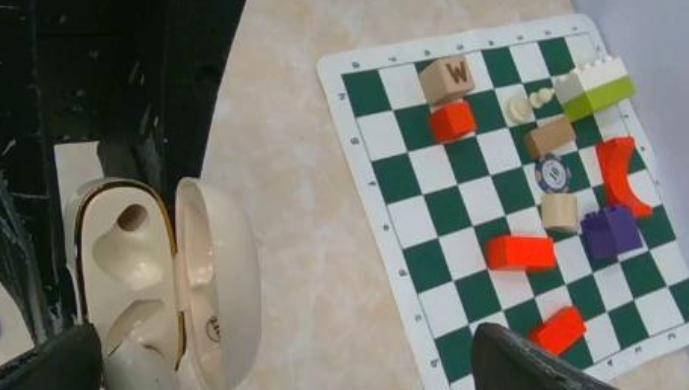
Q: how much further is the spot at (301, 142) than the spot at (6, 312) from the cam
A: 4.8 inches.
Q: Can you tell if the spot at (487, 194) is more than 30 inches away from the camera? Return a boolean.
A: False
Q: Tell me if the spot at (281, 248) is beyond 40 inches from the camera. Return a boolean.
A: False
